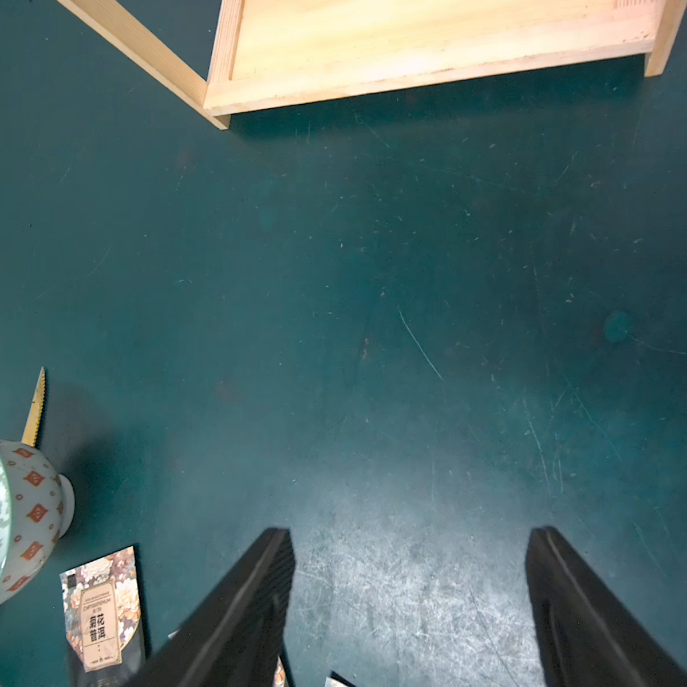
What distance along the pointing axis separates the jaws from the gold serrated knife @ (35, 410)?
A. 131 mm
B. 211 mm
B
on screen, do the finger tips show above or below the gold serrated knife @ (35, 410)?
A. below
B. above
A
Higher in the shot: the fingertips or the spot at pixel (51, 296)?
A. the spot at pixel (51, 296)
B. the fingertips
A
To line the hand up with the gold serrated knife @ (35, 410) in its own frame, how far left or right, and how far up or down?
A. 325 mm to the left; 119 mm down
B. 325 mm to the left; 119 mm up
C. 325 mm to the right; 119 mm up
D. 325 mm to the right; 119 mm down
A
